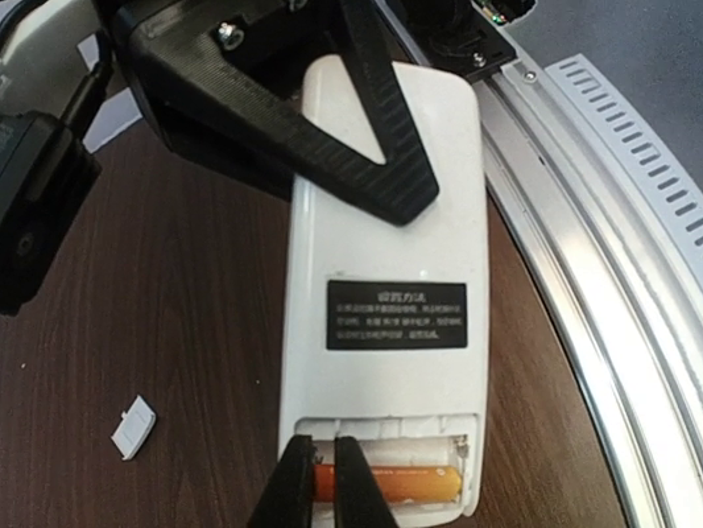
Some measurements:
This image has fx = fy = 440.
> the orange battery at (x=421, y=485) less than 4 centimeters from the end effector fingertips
yep
